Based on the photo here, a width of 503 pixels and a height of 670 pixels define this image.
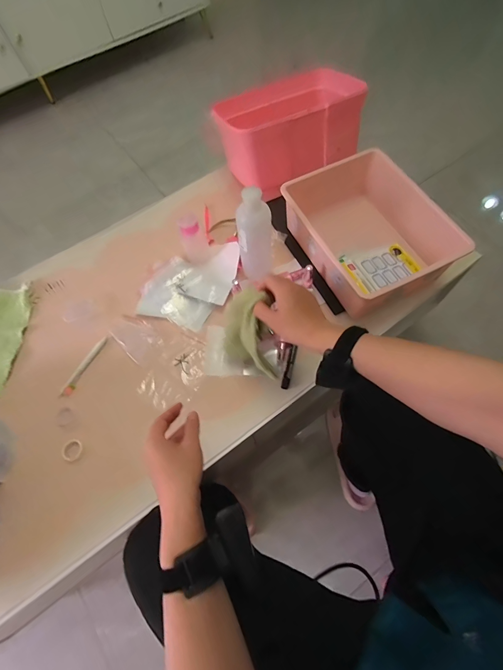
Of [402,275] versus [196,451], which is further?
[402,275]

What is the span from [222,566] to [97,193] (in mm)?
1567

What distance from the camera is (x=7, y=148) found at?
1.57 m

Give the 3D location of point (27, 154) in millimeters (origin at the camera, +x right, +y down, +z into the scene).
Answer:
(-1094, -883, 1570)

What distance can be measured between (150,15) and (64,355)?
79.37 inches

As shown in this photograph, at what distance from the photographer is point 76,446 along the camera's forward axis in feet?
1.85

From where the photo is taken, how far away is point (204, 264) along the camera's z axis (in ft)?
2.30

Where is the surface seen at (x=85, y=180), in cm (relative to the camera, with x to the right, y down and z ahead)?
(-76.6, -71.1, 148.1)

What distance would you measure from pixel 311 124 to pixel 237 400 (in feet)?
1.97

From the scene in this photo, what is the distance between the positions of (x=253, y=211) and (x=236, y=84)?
209.6 centimetres

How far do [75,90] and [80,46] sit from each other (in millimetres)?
194

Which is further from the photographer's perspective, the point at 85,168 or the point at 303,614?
the point at 85,168

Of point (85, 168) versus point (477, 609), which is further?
point (85, 168)

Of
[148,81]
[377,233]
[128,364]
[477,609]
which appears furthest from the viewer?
[148,81]

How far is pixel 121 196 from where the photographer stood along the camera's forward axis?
1417 millimetres

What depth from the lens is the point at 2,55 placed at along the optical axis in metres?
1.45

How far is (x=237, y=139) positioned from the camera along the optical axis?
695 mm

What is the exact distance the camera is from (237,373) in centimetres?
63.5

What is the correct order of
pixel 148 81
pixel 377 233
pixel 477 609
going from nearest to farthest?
pixel 477 609 < pixel 377 233 < pixel 148 81

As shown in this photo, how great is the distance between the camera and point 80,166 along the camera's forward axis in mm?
1509

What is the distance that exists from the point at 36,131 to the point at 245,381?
5.974 ft

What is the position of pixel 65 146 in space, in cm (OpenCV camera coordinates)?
(-92.4, -93.4, 159.4)

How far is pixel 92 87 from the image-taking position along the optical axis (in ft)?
5.66
